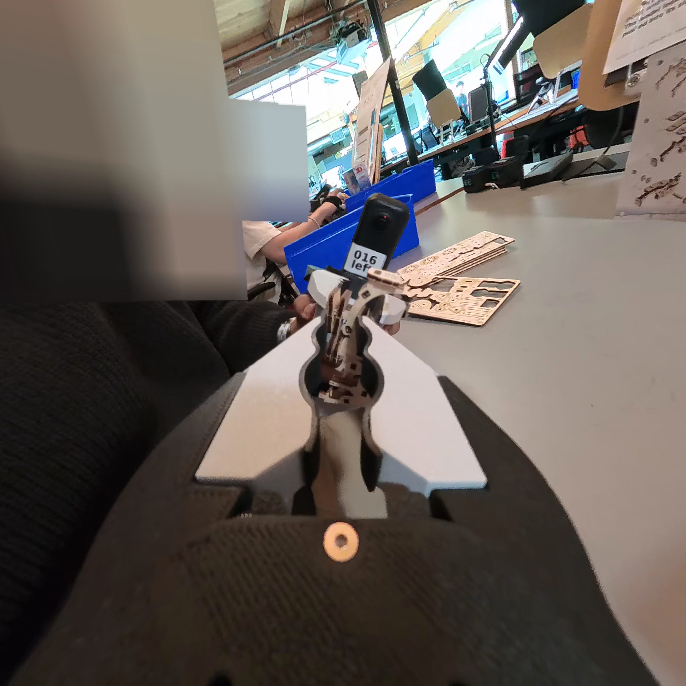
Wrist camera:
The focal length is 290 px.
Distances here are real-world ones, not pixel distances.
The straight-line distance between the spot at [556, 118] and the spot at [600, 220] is 214.7 cm.
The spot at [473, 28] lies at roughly 464.9 cm from the camera.
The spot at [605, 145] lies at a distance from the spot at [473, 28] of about 486.4 cm.
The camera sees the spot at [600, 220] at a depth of 39.4 cm.
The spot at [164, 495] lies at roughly 6.0 cm from the camera.
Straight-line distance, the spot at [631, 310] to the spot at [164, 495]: 34.4 cm.
